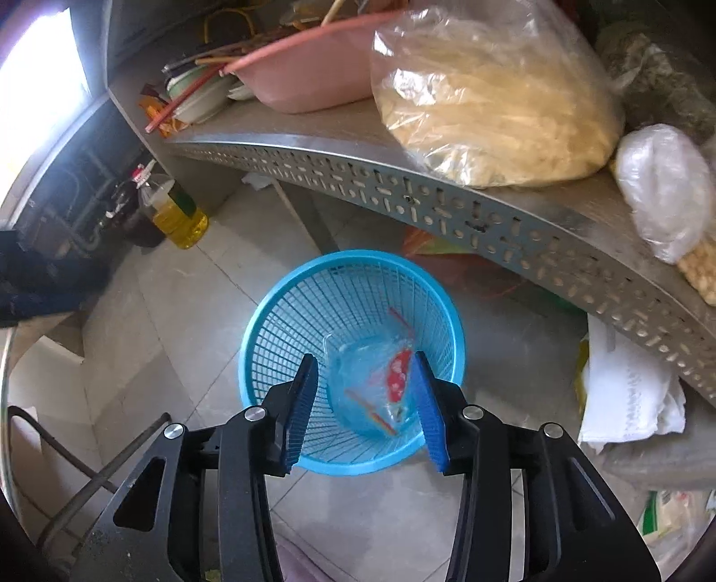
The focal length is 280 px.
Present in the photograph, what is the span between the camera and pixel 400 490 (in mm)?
367

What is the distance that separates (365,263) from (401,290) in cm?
5.9

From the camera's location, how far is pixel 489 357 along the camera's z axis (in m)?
0.436

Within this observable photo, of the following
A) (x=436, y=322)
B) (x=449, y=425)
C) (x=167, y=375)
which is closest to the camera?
(x=449, y=425)

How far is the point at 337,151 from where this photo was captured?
212 millimetres

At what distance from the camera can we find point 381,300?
399 millimetres

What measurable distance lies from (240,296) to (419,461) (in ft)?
1.805

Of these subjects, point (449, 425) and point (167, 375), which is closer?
point (449, 425)

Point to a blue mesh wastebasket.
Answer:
[286, 331]

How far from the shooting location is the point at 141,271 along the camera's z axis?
2.882 feet

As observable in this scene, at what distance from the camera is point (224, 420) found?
49.7cm

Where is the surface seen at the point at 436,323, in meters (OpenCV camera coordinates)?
(0.084, 0.034, 0.321)

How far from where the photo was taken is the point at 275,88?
230 millimetres

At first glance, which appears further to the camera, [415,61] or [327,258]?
[327,258]

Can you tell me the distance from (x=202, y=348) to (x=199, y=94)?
0.609 m

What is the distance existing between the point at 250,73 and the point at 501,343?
541mm

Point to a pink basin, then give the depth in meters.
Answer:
(312, 71), 0.200 meters

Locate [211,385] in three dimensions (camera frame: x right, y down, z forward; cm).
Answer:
(-35.8, 20.9, 54.5)

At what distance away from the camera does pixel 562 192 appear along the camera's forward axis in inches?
5.13
